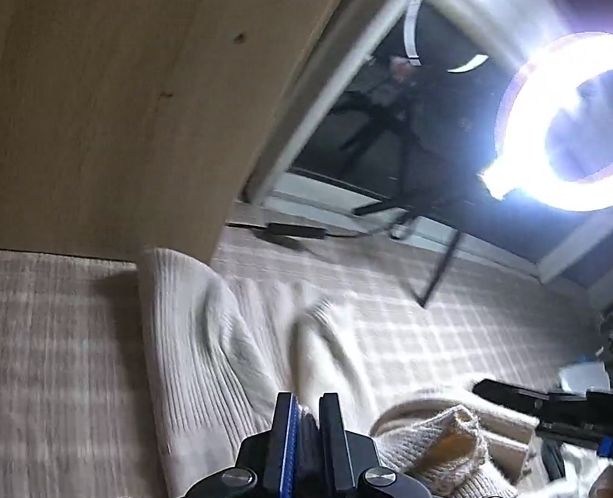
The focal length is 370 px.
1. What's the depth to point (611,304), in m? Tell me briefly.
Measured from the camera, point (611,304) is 1.255 m away.
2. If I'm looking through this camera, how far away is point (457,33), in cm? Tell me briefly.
In camera coordinates, point (457,33) has a depth of 36.2 cm.
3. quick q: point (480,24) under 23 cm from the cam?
no
